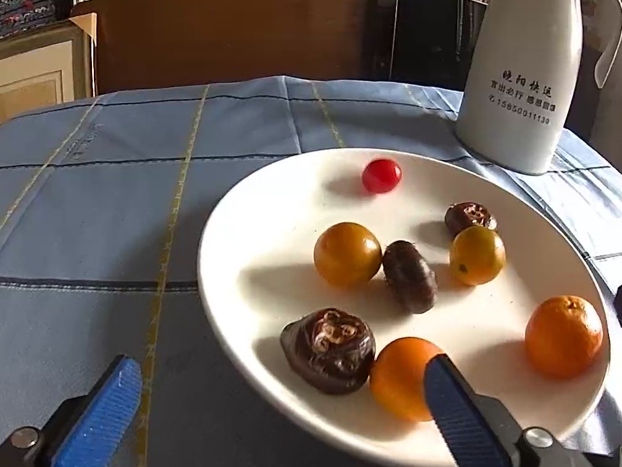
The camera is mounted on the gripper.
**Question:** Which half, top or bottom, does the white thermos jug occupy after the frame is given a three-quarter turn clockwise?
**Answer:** Top

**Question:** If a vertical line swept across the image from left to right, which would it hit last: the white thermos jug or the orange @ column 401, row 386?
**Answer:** The white thermos jug

